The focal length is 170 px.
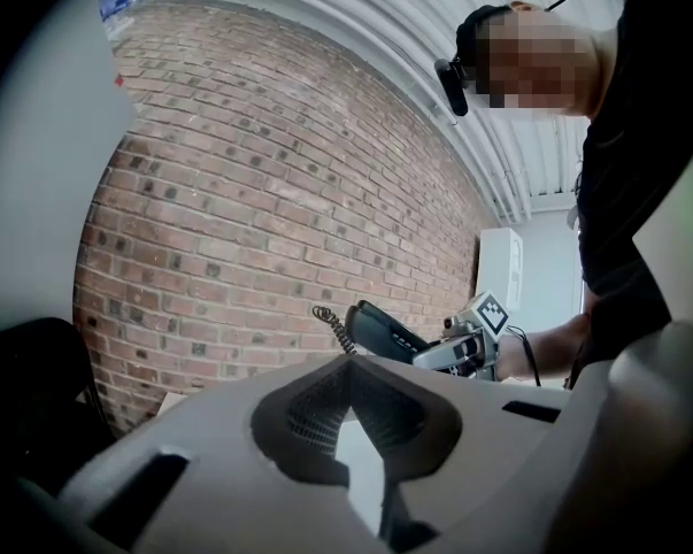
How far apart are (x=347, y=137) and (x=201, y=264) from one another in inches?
28.79

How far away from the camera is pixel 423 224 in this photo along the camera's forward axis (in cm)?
91.0

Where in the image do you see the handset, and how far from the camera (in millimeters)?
(383,330), 218 millimeters

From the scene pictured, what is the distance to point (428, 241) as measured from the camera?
94.0cm

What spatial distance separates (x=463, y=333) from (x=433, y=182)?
1.09 m

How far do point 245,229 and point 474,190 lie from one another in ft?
6.51

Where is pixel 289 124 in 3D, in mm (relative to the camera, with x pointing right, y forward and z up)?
(-211, 486, 553)

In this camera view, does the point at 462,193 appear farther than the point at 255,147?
Yes

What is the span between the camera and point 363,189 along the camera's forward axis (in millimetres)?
675

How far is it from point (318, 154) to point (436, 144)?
1.04 metres

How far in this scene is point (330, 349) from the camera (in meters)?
0.64

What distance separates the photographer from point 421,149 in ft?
2.94

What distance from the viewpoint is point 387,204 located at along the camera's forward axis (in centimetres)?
75.2

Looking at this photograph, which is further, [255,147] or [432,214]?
[432,214]

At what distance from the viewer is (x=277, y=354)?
1.752 feet

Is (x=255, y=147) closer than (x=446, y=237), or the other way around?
(x=255, y=147)

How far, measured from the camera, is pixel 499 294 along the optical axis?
110.8cm

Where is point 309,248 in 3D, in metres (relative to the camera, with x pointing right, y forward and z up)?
(-0.124, 0.573, 0.095)
